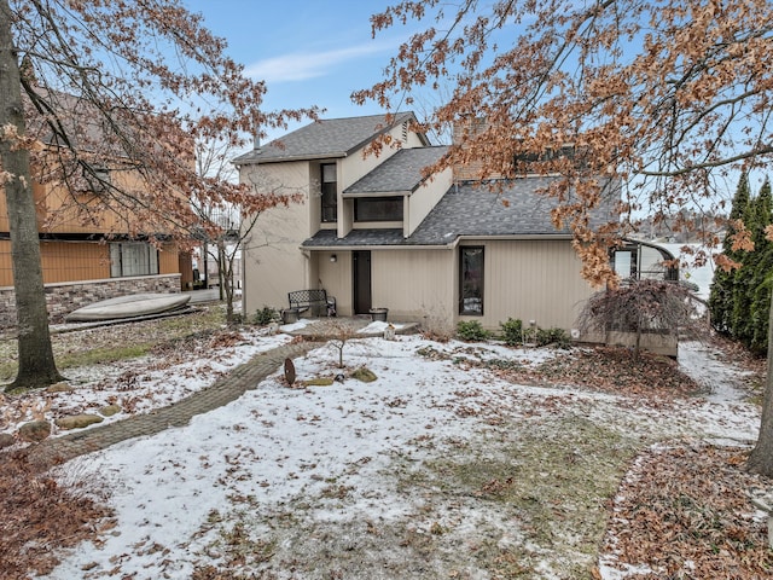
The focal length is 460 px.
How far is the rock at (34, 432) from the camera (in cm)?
550.4
